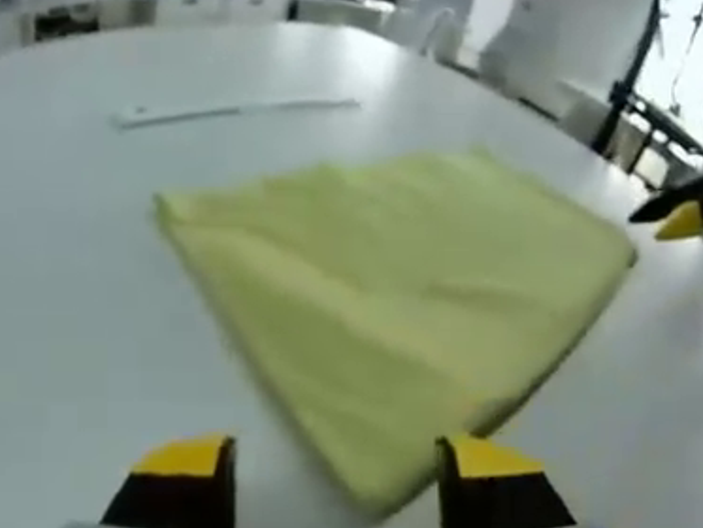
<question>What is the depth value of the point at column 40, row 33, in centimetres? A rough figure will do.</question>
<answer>255 centimetres.</answer>
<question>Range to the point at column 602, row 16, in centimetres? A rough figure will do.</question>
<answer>312 centimetres.</answer>
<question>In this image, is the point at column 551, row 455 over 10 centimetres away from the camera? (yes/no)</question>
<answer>Yes.</answer>
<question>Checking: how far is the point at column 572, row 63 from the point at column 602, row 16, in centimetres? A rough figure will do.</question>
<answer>72 centimetres.</answer>
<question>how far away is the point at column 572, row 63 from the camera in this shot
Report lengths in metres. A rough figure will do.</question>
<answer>3.61 metres.</answer>
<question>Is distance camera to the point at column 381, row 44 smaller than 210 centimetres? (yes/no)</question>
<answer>Yes.</answer>
